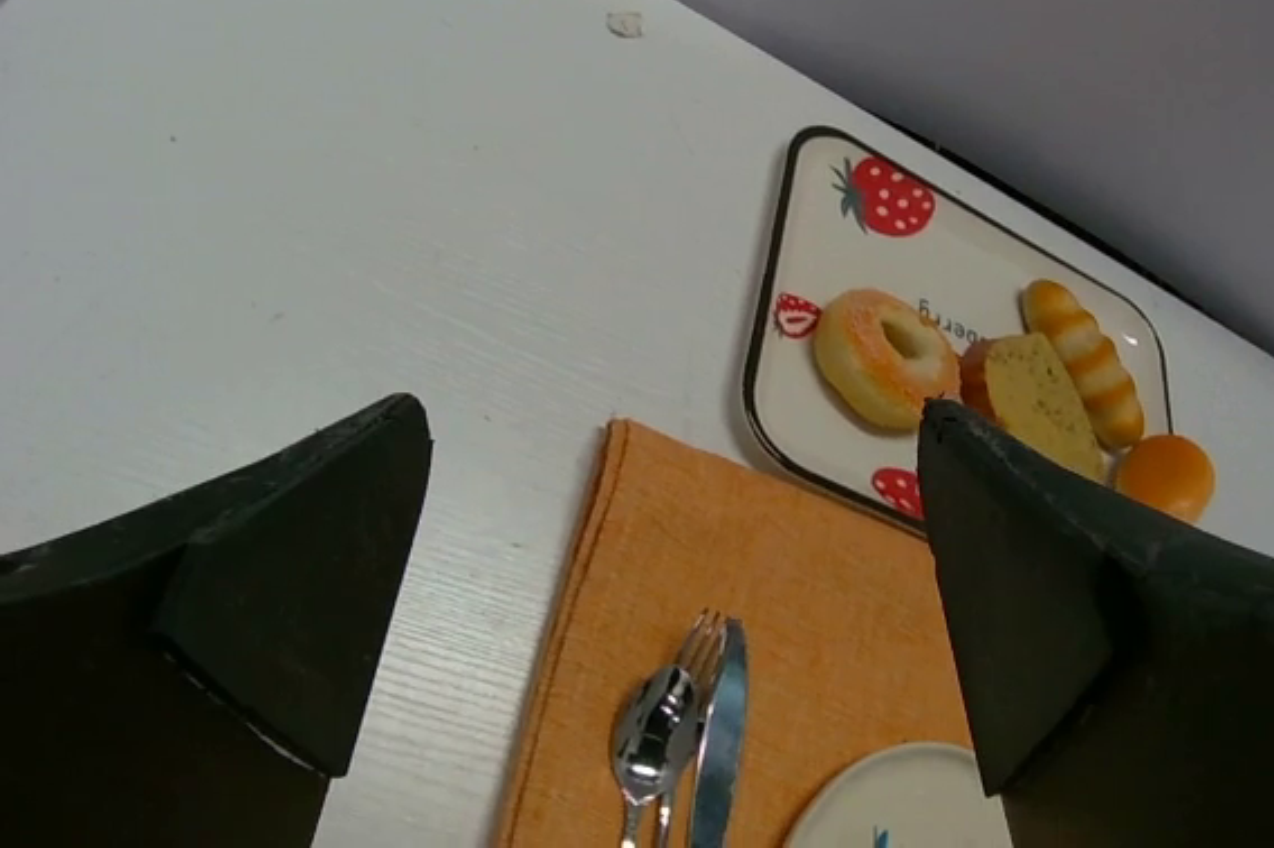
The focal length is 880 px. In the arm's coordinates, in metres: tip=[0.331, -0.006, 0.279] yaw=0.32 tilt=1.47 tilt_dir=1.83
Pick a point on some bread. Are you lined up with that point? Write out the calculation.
Bread: at (887, 362)
Spot straight below the gripper: (358, 672)
Error right in the image ≈ 0.247 m
Error up in the image ≈ 0.185 m
Image right, in the arm's axes = (cos(yaw), sin(yaw)) = (cos(0.32), sin(0.32)) = (0.949, 0.315)
Image up, in the arm's axes = (-sin(yaw), cos(yaw)) = (-0.315, 0.949)
Move = error right * image right + error up * image up = 0.247 * (0.949, 0.315) + 0.185 * (-0.315, 0.949) = (0.176, 0.253) m
Target = tip + move = (0.331, -0.006) + (0.176, 0.253) = (0.507, 0.247) m
Distance to move = sqrt(0.176^2 + 0.253^2) = 0.308 m
Lined up (within 0.02 m)? 0.308 >= 0.02, so no
